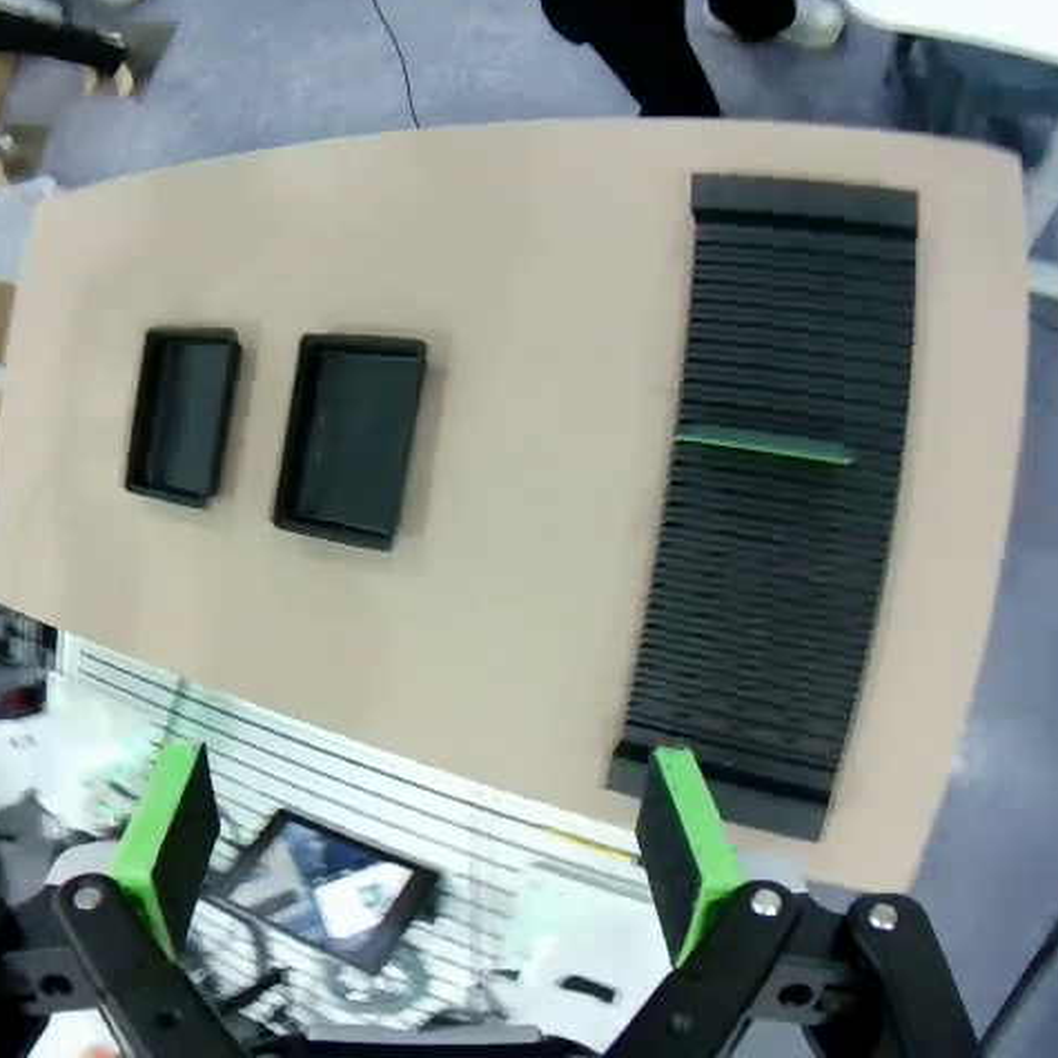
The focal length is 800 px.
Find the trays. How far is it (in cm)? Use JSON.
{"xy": [185, 410], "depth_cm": 85.5}
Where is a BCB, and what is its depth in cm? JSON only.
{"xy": [765, 448], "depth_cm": 54.1}
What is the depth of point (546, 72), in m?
1.507
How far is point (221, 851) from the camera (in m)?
1.035
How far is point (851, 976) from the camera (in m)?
0.084
